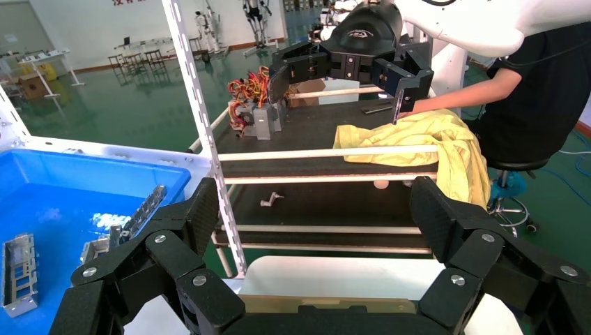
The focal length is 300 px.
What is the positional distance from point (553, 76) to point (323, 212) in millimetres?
1060

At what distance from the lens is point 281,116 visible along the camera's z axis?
4.928ft

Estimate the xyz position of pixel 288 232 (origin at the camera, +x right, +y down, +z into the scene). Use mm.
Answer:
(-33, 272, 1361)

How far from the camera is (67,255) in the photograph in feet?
1.457

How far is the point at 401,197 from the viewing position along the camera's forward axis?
158.7 cm

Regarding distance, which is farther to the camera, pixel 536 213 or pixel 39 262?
pixel 536 213

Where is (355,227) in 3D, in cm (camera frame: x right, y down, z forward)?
(26.1, 25.1, 134.6)

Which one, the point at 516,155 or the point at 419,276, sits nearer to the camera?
the point at 419,276

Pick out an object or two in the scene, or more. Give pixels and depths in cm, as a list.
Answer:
- yellow cloth (419, 139): 118.4 cm

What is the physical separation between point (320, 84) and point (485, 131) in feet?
3.167

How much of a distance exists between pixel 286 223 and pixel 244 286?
0.686 metres

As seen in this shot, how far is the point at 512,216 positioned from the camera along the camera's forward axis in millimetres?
2156

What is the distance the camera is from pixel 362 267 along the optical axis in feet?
2.504

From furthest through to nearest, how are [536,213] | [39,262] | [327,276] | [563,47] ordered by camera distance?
[536,213] > [563,47] > [327,276] > [39,262]

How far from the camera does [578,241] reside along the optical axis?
199.9cm

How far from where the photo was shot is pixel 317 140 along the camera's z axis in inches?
54.12

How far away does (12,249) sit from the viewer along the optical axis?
1.423 feet

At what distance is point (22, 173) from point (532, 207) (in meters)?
2.889
